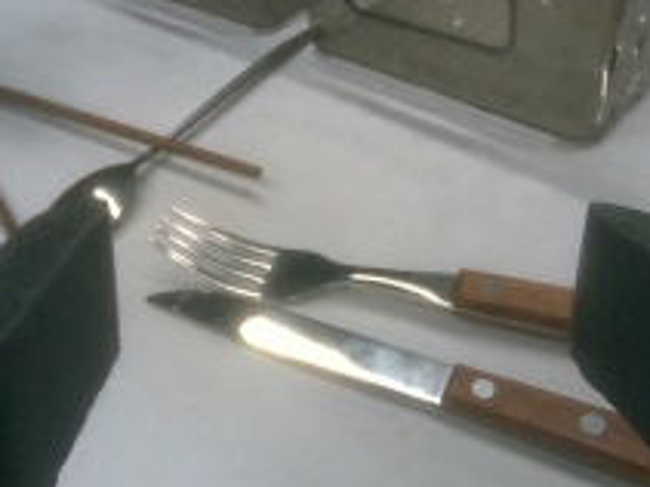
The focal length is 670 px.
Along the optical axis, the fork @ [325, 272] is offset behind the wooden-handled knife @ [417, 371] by 3.1 cm.
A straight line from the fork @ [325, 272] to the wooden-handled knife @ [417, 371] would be 4.9 cm long.
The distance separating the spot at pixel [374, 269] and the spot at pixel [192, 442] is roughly 7.9 cm.
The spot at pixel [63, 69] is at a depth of 36.1 cm.
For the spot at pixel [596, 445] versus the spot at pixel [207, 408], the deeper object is the spot at pixel [207, 408].
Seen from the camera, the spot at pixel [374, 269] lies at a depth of 22.6 cm.
